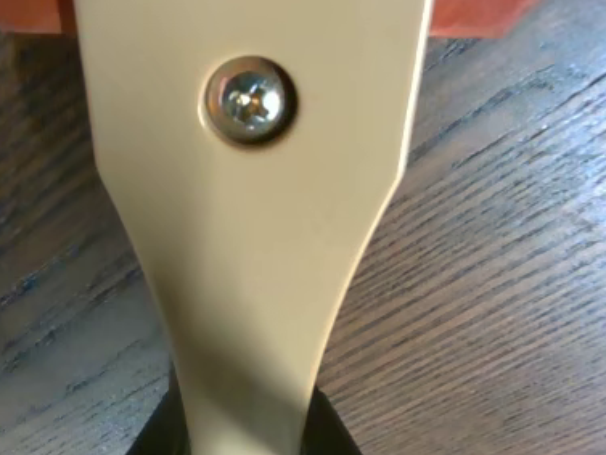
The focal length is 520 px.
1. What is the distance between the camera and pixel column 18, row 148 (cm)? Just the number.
7
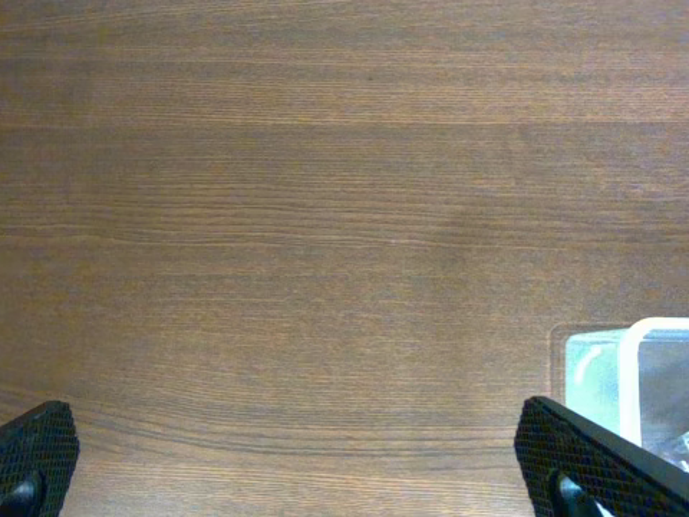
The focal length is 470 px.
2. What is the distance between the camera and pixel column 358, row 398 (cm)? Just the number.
36
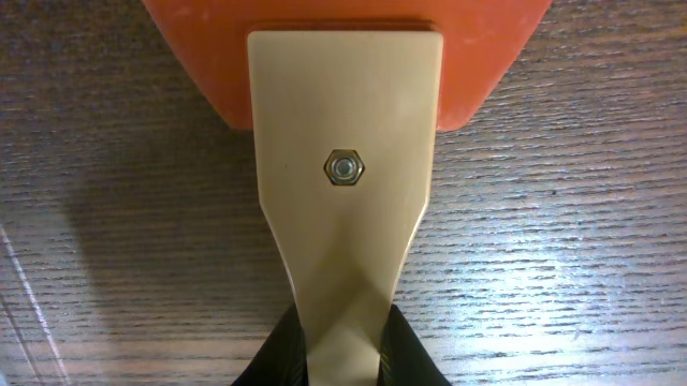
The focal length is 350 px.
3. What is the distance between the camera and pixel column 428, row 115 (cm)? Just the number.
6
